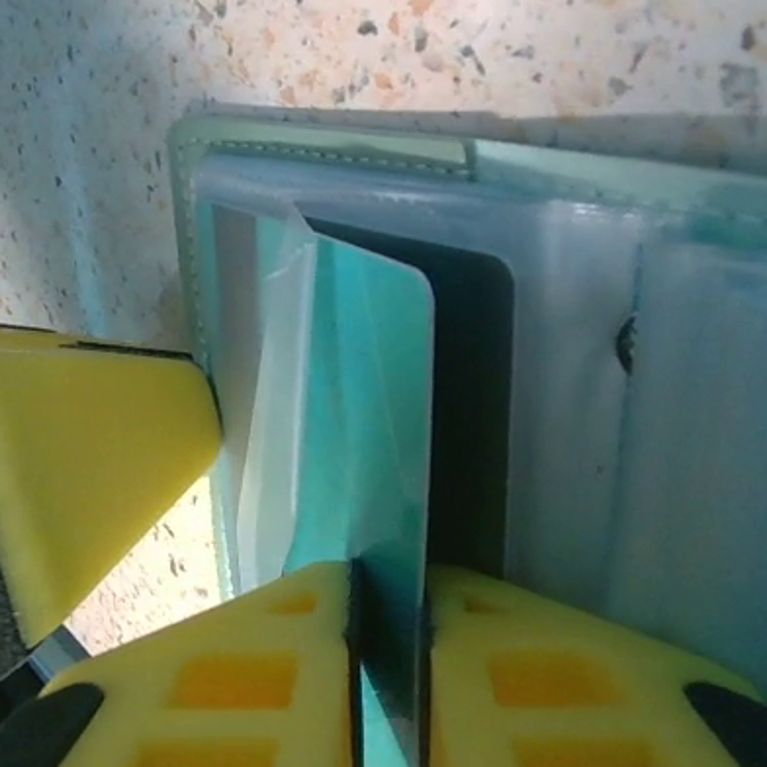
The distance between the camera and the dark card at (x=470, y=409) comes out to 8.3 cm.
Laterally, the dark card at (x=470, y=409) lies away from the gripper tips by 0.8 cm right.
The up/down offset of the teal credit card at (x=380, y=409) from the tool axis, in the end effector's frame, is 2.6 cm up.
